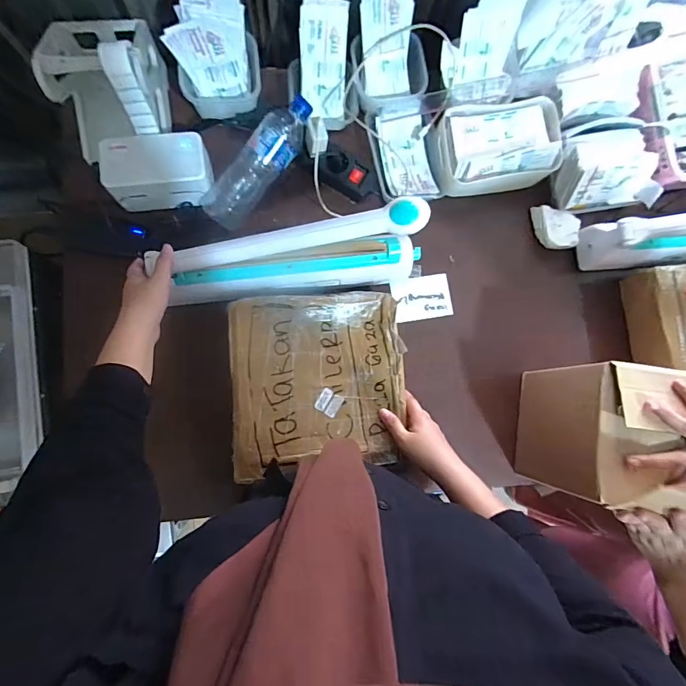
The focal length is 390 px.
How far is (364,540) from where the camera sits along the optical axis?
9.36 inches

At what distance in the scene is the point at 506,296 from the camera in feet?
2.403

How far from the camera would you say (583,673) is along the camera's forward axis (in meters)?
0.206

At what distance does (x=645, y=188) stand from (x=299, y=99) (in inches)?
23.87

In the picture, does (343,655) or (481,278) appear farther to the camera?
(481,278)

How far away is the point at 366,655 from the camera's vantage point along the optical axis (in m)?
0.178

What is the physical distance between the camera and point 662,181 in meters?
0.689

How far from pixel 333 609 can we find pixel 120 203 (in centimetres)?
64.5

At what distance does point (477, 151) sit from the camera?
66.7 centimetres

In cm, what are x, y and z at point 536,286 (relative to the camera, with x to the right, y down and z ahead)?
(36.1, -10.5, 73.5)

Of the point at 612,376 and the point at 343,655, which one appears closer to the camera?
the point at 343,655

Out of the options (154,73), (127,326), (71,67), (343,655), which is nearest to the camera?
(343,655)

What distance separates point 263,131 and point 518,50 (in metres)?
0.467

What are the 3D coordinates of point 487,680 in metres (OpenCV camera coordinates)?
(0.073, 0.171, 0.200)

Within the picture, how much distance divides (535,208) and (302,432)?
573 mm

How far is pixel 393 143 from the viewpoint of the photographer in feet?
2.285

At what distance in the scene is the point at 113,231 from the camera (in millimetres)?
607

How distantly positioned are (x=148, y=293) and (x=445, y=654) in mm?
470

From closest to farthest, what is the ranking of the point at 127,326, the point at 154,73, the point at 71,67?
1. the point at 127,326
2. the point at 71,67
3. the point at 154,73

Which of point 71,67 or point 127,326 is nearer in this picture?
point 127,326

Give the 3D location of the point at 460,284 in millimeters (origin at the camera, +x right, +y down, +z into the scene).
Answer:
(215, -107, 722)

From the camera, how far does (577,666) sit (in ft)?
0.685

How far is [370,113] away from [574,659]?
2.418 feet
